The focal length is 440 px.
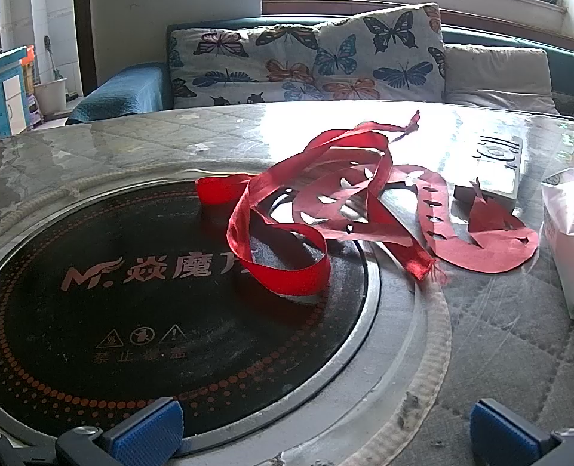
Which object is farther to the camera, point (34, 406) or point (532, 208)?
point (532, 208)

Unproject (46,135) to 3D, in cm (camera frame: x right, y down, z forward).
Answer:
(-28.5, -12.4, 46.6)

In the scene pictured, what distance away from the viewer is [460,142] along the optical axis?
0.372m

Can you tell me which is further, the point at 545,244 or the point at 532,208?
the point at 532,208

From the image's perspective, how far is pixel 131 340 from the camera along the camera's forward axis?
18.0cm

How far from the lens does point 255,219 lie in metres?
0.263

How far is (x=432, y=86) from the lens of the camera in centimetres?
169.6

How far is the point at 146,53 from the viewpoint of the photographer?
177.2cm

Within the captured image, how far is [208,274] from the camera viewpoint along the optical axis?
0.220 metres

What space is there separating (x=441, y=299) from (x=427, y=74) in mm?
1713

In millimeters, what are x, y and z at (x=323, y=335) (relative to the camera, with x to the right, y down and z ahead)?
(15, 42, 181)

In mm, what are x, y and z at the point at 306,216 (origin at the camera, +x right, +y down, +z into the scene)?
(11, -10, 256)

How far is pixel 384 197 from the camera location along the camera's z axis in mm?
278

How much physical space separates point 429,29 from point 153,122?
1.552 m

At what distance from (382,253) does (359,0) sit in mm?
2258

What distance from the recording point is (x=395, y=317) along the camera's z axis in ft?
0.614

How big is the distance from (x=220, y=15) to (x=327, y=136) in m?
1.673

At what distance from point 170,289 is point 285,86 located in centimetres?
152.2

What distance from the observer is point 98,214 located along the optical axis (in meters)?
0.283

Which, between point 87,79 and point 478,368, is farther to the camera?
point 87,79

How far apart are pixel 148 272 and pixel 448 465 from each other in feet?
0.558

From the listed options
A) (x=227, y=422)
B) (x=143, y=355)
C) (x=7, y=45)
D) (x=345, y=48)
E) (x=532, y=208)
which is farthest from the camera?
(x=7, y=45)

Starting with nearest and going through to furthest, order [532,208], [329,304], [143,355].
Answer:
1. [143,355]
2. [329,304]
3. [532,208]
